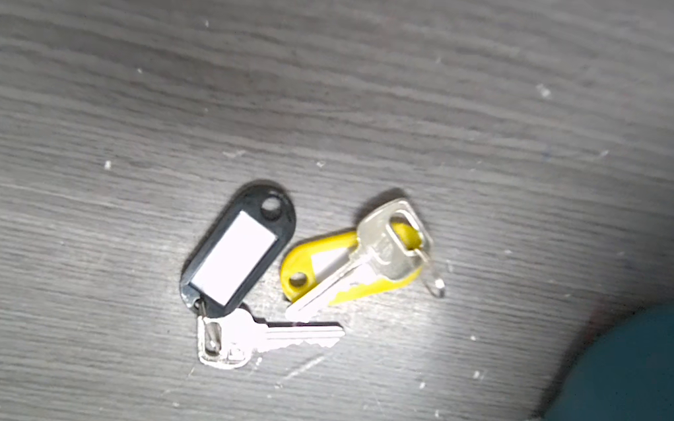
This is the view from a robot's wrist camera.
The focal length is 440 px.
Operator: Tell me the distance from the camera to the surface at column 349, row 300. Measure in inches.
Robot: 6 inches
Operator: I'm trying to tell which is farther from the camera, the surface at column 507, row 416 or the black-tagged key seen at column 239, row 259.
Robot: the surface at column 507, row 416
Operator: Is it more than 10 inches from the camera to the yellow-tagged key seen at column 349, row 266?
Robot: nope
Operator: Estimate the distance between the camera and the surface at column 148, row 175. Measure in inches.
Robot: 5 inches
